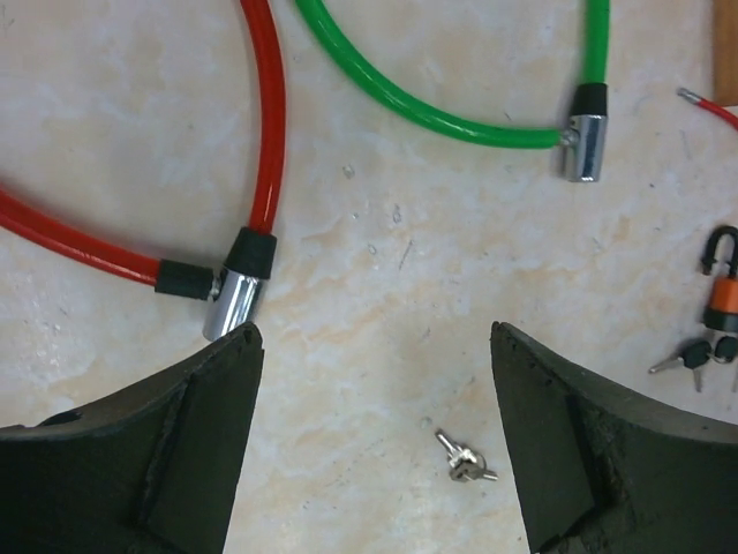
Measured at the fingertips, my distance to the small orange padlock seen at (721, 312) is 35 cm.
